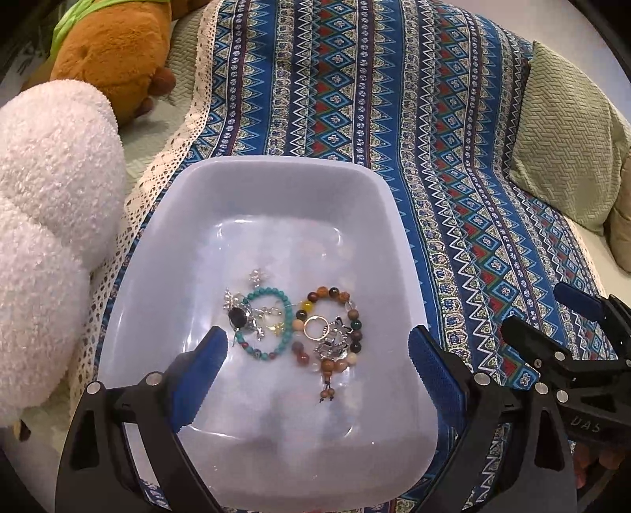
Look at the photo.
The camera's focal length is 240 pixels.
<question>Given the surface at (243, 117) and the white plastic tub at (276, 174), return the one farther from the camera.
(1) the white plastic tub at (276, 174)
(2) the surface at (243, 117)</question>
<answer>(2)</answer>
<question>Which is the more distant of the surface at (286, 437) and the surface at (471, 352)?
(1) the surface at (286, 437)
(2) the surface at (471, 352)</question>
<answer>(2)</answer>
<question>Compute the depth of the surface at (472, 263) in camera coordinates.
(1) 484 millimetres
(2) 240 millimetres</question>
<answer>(2)</answer>
